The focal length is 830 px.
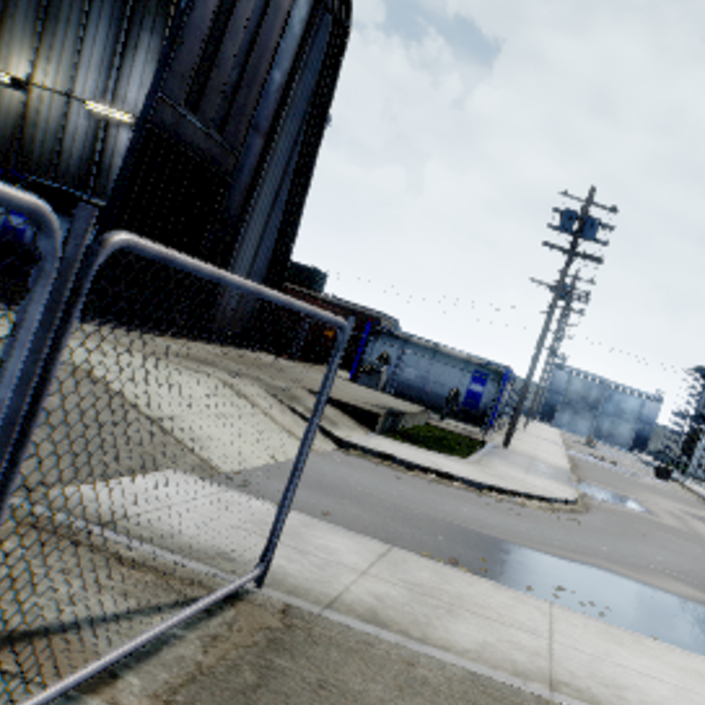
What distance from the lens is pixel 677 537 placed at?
20.3 m

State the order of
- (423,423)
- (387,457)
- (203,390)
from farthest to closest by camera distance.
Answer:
1. (423,423)
2. (387,457)
3. (203,390)

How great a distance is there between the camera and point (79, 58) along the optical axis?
29.5m

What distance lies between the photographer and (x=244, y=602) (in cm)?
628

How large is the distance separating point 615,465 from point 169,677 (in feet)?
144

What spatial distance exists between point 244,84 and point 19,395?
20176 mm

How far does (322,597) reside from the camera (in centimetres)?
688

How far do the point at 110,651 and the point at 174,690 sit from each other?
1.44ft

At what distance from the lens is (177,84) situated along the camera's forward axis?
19.1 metres

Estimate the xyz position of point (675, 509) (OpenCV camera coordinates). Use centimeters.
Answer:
(1193, 578, 2879)

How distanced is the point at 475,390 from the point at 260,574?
31.2 m

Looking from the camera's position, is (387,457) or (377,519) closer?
(377,519)

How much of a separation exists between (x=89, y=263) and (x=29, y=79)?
29.9 m

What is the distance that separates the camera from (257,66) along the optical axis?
22210 millimetres

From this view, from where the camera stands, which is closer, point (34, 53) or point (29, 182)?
point (29, 182)

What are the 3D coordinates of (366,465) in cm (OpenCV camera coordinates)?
(41, 216, 1614)

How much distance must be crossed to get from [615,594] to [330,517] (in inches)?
164

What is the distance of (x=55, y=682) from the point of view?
13.3ft

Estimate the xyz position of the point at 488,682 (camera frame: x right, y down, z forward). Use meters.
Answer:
(1.03, 2.42, 5.99)

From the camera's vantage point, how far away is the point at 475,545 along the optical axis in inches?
461

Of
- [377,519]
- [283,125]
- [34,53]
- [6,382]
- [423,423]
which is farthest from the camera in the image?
[34,53]

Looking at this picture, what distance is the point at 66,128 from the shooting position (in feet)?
98.6
